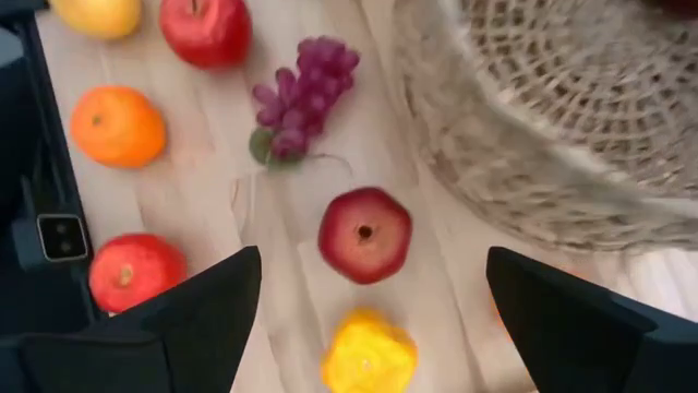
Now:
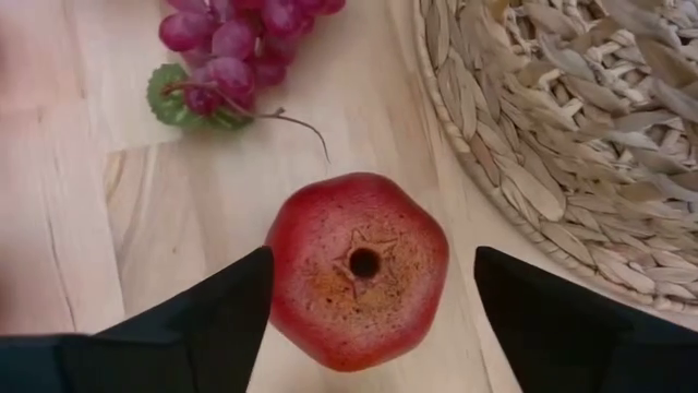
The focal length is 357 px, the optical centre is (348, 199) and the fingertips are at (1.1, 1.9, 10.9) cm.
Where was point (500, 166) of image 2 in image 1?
[455, 171]
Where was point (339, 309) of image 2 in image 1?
[356, 253]
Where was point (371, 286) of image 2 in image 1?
[369, 242]
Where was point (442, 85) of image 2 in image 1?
[418, 124]
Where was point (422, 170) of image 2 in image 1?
[408, 177]
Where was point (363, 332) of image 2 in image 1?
[369, 264]
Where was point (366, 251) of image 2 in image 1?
[365, 226]
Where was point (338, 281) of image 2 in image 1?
[354, 240]
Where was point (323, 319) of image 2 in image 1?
[349, 258]
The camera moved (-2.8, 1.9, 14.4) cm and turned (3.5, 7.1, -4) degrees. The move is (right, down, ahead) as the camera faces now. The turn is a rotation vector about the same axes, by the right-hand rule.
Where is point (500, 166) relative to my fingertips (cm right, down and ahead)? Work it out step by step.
Match in image 1: (455, 171)
Lens distortion: small
Corrected for the turn = (455, 171) rotated by (-3.5, -7.1, 4) degrees = (409, 199)
Disparity in x = 409 − 500 = -91 px
Pixels from centre = 409 − 348 = 61 px
Depth = (focal length × move right − pixels from centre × move ahead) / disparity = (357 × (-2.8) − 61 × 14.4) / (-91) = (-999.6 − 878.4) / (-91) = -1878 / (-91) = 20.6 cm
Right of the camera = (x − centre x) × depth / focal length = (500 − 348) × 20.6 / 357 = 8.8 cm
Down from the camera = (y − centre y) × depth / focal length = (166 − 199) × 20.6 / 357 = -1.9 cm
From the fingertips = (right, down, depth) − fingertips = (8.8, -1.9, 20.6) − (1.1, 1.9, 10.9) = (7.7, -3.8, 9.7) cm
Would closing now pinch that exact spot? no
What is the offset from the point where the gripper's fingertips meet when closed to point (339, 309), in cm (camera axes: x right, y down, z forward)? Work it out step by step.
Match in image 1: (356, 253)
Lens distortion: small
Corrected for the turn = (356, 253) rotated by (-3.5, -7.1, 4) degrees = (307, 275)
Disparity in y = 275 − 309 = -34 px
Pixels from centre = 275 − 199 = 76 px
Depth = (focal length × move down − pixels from centre × move ahead) / disparity = (357 × 1.9 − 76 × 14.4) / (-34) = (678.3 − 1094.4) / (-34) = -416.1 / (-34) = 12.2 cm
Right of the camera = (x − centre x) × depth / focal length = (339 − 348) × 12.2 / 357 = -0.3 cm
Down from the camera = (y − centre y) × depth / focal length = (309 − 199) × 12.2 / 357 = 3.8 cm
From the fingertips = (right, down, depth) − fingertips = (-0.3, 3.8, 12.2) − (1.1, 1.9, 10.9) = (-1.4, 1.9, 1.3) cm
Would closing now pinch that exact spot? no
